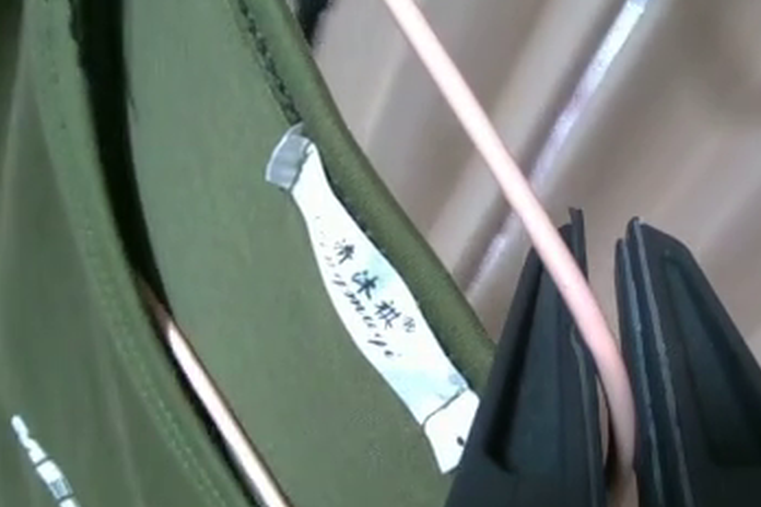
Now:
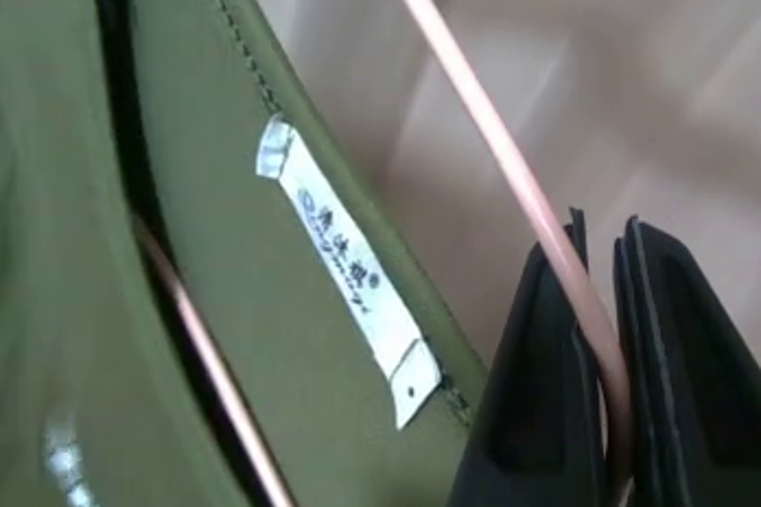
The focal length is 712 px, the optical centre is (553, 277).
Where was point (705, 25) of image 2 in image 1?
out of view
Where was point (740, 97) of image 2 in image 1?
out of view
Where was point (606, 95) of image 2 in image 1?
out of view
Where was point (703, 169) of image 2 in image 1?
out of view
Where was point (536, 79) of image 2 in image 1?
out of view
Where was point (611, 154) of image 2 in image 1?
out of view
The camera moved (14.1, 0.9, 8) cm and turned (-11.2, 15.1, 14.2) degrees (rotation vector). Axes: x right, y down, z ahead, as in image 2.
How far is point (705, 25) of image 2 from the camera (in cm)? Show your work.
In image 1: out of view, so can't triangulate
Depth by eye ≈ 49.4 cm
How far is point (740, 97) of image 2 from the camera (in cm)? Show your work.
In image 1: out of view, so can't triangulate
Depth by eye ≈ 52.1 cm
